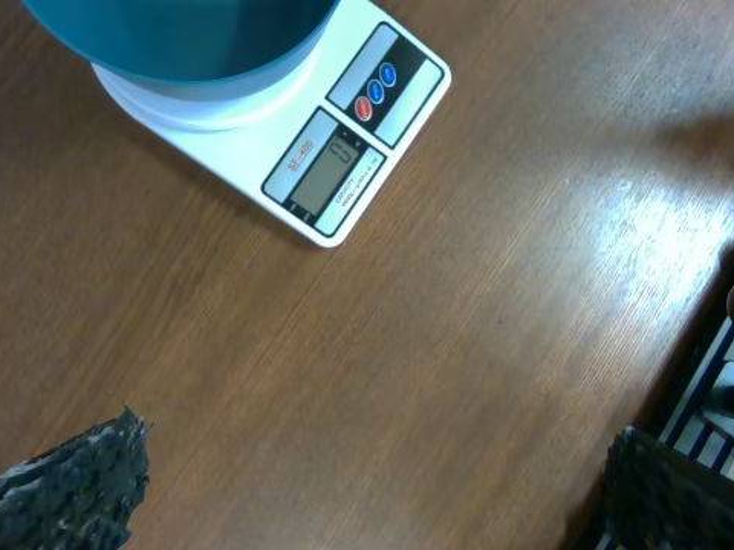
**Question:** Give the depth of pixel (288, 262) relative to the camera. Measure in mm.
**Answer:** 337 mm.

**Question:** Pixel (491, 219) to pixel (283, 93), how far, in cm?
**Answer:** 16.4 cm.

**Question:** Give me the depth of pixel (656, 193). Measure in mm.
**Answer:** 369 mm.

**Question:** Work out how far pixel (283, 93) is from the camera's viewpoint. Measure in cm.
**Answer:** 30.9 cm.

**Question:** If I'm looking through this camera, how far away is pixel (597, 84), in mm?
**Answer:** 367 mm.

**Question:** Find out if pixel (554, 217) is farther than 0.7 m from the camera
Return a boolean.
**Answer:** False

